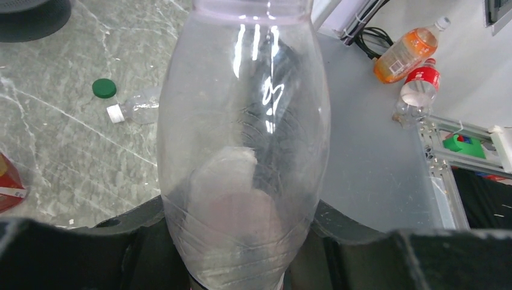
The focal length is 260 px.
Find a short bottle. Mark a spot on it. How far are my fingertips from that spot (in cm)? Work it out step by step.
Where the fingertips would meet: pixel (244, 177), depth ≈ 14.9 cm
Short bottle: pixel (415, 48), depth ≈ 67.4 cm
Forward = object depth - fingertip depth = 67.4 - 14.9 = 52.5 cm
Right of the fingertips ≈ 42.3 cm
Down from the fingertips ≈ -27.5 cm
Distance = √(forward² + right² + down²) = √(52.5² + 42.3² + (-27.5)²) = 72.8 cm
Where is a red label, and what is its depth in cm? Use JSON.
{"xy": [424, 74], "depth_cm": 73.2}
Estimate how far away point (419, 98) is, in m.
0.709
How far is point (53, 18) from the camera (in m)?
0.526
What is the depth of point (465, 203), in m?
0.678
